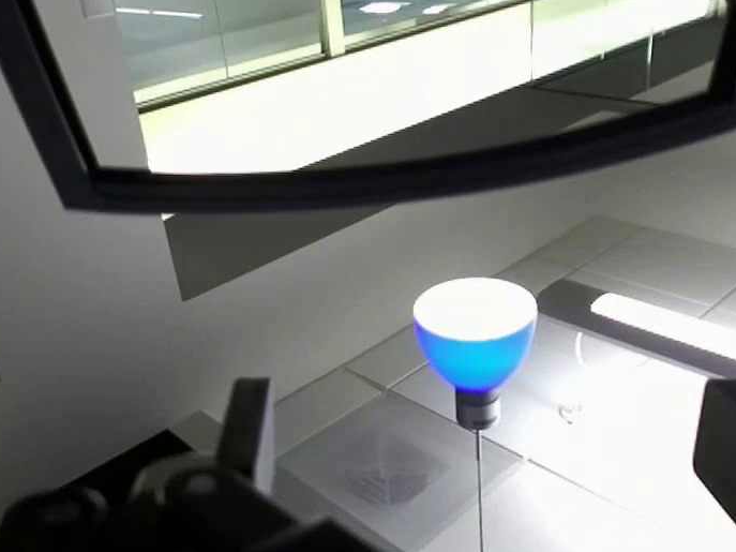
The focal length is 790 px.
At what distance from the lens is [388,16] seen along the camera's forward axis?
452.1cm

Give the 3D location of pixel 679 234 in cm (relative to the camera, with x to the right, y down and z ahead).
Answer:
(139.7, -18.4, 361.6)

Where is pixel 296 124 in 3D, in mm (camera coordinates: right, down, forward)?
(-344, -714, 3758)

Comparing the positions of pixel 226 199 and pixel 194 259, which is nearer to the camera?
pixel 226 199

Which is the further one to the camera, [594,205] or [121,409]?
[594,205]

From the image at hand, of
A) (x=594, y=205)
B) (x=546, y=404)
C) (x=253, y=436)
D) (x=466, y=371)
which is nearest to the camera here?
(x=253, y=436)

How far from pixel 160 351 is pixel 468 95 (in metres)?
2.399

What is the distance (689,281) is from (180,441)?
6.946ft

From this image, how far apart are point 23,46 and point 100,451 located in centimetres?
223.8

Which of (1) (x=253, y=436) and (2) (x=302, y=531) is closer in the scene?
(2) (x=302, y=531)

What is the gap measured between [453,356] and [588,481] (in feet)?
3.569

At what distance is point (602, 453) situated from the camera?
2.272 meters

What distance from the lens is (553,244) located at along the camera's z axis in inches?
143.84

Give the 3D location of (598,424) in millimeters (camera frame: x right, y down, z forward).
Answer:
(692, 452, 2384)

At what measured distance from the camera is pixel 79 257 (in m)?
2.073

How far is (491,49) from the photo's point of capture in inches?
169.66

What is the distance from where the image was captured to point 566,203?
12.241 feet

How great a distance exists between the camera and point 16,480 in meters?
2.079

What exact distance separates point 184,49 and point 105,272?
2.162 metres

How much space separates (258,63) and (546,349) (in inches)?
94.88

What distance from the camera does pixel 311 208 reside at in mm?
241

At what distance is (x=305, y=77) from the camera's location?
4.266 meters

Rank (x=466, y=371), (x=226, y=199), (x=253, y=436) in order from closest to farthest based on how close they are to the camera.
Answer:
(x=253, y=436) → (x=226, y=199) → (x=466, y=371)
